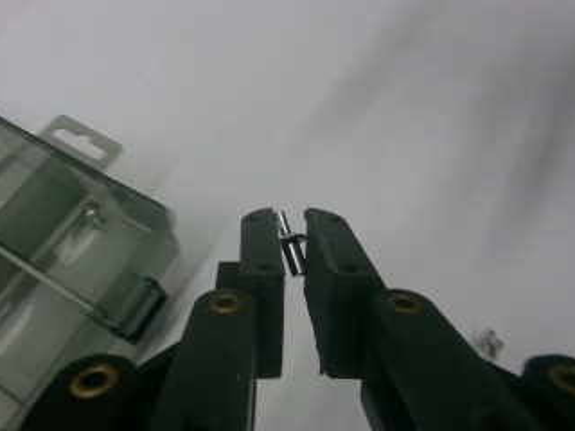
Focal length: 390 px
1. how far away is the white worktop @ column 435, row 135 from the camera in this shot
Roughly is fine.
236 millimeters
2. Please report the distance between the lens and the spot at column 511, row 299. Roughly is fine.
193 millimeters
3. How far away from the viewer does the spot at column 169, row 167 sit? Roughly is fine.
217 millimeters
